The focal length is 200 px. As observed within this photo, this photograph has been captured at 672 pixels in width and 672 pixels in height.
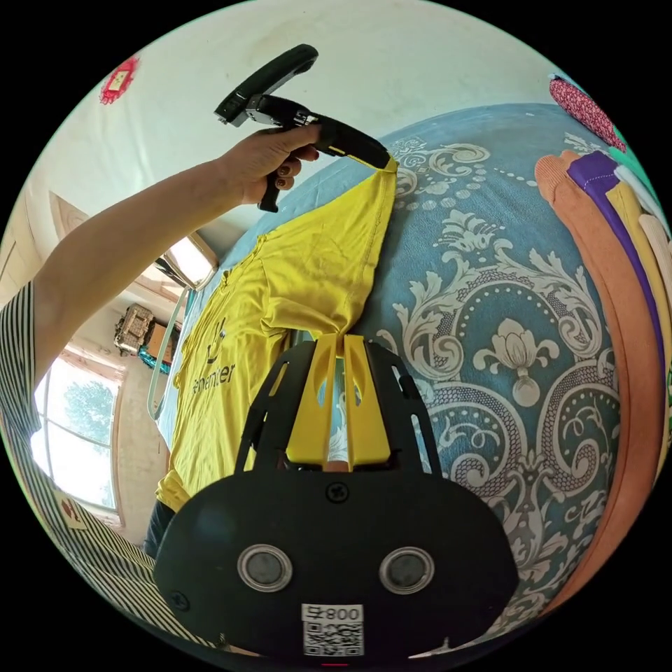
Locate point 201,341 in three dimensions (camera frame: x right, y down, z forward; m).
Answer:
(-0.538, -0.001, 0.656)

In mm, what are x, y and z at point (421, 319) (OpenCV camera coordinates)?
(82, -22, 183)

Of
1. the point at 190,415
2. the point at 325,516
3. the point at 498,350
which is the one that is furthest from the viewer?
the point at 190,415

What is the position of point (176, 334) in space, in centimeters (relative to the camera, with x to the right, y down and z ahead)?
(-242.4, -9.6, 232.0)

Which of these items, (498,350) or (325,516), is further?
(498,350)

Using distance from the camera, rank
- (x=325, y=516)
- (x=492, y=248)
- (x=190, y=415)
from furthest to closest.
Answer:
(x=190, y=415) → (x=492, y=248) → (x=325, y=516)

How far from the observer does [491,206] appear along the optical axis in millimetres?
165

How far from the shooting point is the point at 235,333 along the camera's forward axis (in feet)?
1.441

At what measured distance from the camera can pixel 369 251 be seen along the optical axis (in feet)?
0.816

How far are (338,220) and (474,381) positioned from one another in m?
0.361

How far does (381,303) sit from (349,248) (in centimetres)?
13.0

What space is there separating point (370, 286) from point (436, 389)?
0.141m

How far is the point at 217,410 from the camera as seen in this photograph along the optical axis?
0.386 meters

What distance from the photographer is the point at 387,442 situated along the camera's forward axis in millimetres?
64

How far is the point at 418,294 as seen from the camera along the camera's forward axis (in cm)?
19.2

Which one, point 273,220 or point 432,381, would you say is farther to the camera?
point 273,220

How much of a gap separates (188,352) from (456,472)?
3.493ft

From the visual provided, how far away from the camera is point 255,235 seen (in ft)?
2.341

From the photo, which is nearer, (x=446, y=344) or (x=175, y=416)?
(x=446, y=344)

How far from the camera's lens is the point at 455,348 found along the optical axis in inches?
6.05

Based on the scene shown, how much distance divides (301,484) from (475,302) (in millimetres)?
189

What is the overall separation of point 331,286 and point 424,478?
0.876 feet

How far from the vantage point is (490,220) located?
0.163 meters
